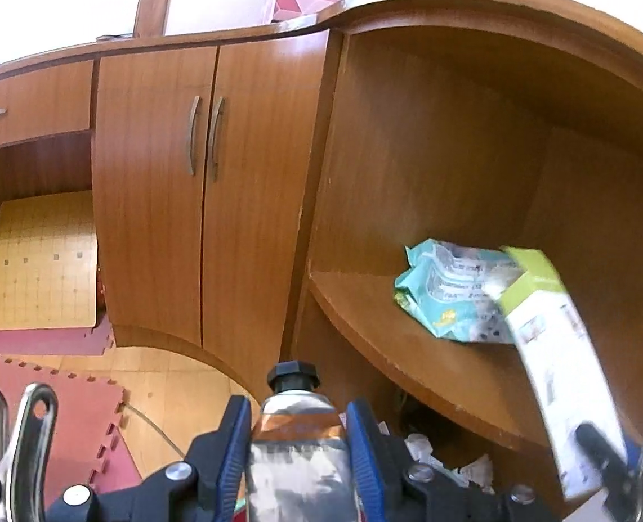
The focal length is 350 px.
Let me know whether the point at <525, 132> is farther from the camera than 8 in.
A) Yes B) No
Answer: A
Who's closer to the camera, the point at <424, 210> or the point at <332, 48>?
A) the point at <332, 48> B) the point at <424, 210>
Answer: A
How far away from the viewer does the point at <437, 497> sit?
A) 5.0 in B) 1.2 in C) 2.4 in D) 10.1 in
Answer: C
